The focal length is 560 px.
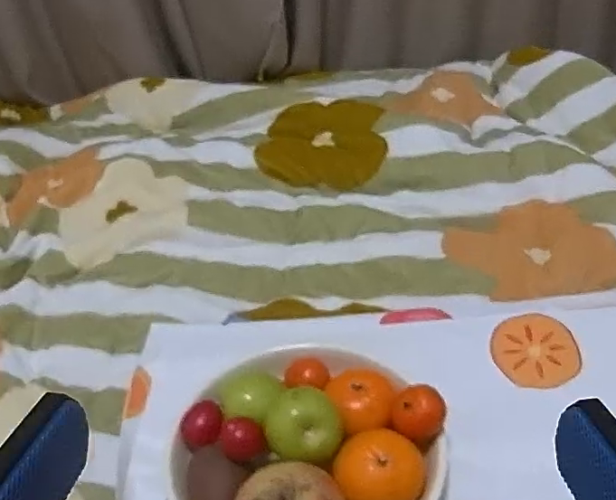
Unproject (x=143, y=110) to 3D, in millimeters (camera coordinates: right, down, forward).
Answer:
(-395, -332, 1267)

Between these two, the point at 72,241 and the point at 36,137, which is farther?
the point at 36,137

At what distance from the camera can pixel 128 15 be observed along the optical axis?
4.048 ft

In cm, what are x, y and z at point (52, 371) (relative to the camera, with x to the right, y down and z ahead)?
(-36.8, 17.5, 73.1)

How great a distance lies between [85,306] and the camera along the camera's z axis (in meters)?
0.824

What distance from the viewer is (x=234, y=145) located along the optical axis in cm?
108.9

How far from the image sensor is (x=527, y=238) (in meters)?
0.817

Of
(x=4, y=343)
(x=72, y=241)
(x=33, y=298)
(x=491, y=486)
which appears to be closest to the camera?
(x=491, y=486)

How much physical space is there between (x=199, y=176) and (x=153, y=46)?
1.662ft

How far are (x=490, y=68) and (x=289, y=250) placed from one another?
0.771m

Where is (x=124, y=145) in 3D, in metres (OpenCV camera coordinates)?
(-0.383, -0.218, 1.105)

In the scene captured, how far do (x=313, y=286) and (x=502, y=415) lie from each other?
0.442 metres

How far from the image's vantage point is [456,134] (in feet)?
3.224

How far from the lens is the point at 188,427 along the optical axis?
14.96 inches

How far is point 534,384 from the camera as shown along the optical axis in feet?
1.388

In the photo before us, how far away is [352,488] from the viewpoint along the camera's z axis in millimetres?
328

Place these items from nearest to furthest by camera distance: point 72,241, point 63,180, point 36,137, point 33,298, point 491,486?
1. point 491,486
2. point 33,298
3. point 72,241
4. point 63,180
5. point 36,137

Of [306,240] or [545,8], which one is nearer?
[306,240]

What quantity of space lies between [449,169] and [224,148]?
437 millimetres

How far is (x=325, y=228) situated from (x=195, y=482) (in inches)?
23.22

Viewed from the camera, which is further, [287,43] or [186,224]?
[287,43]

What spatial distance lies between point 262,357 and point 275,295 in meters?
0.381

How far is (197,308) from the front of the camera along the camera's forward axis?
2.633 ft
